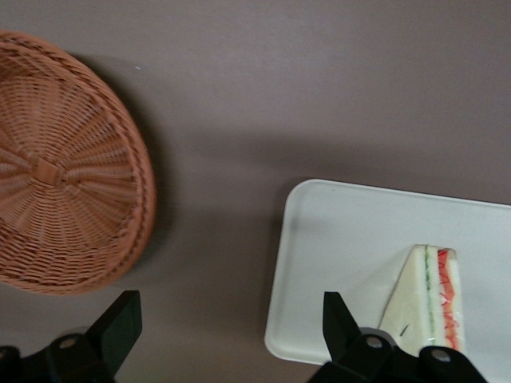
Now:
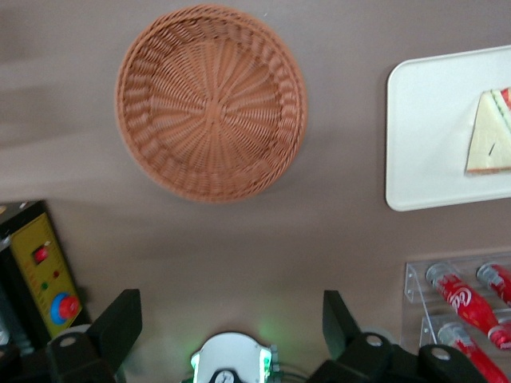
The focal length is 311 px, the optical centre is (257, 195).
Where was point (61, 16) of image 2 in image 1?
out of view
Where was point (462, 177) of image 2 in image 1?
hidden
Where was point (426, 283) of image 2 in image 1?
out of view
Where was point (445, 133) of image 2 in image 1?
[357, 281]
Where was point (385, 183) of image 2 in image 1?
[269, 318]
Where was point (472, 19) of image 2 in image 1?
[415, 150]
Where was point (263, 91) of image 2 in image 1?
[116, 165]
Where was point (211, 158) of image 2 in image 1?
[41, 228]
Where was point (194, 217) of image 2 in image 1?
[19, 289]
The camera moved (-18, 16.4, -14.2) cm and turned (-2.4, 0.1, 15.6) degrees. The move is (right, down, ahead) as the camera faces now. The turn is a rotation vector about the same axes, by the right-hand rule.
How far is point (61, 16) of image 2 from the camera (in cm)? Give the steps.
Match in image 1: out of view, so can't triangulate
Depth ≈ 47.1 cm
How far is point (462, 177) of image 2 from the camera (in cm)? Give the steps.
Match in image 1: hidden, so can't triangulate
Depth ≈ 57.2 cm
